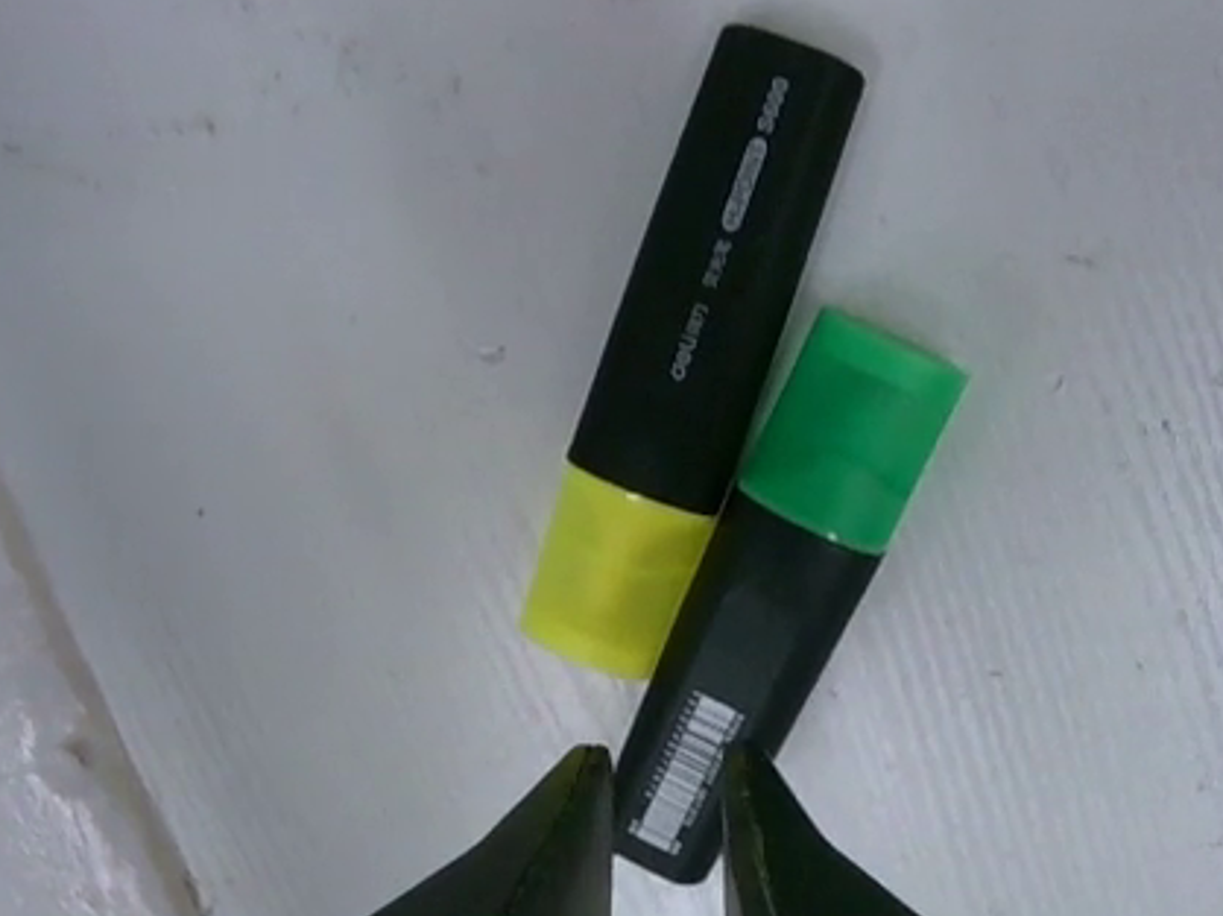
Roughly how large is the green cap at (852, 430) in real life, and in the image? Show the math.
Actual size ≈ 3.2 cm
Endpoints: (805, 528), (897, 338)
Size in pixels = √((897 − 805)² + (528 − 338)²) = 211 px
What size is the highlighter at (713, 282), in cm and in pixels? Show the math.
Actual size ≈ 10.3 cm
Endpoints: (581, 663), (798, 41)
Size in pixels = √((798 − 581)² + (663 − 41)²) = 659 px
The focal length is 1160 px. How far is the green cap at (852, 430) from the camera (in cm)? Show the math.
Distance from the camera = focal length × actual size ÷ size in pixels = 1160 × 3.2 ÷ 211 = 17.6 cm
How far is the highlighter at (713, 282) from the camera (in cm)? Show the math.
Distance from the camera = focal length × actual size ÷ size in pixels = 1160 × 10.3 ÷ 659 = 18.1 cm
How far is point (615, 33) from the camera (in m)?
0.18
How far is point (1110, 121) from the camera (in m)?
0.17
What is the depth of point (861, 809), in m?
0.21
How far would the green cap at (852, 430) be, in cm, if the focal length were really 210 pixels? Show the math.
Distance from the camera = focal length × actual size ÷ size in pixels = 210 × 3.2 ÷ 211 = 3.2 cm
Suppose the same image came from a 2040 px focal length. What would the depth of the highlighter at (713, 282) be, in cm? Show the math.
Distance from the camera = focal length × actual size ÷ size in pixels = 2040 × 10.3 ÷ 659 = 31.9 cm
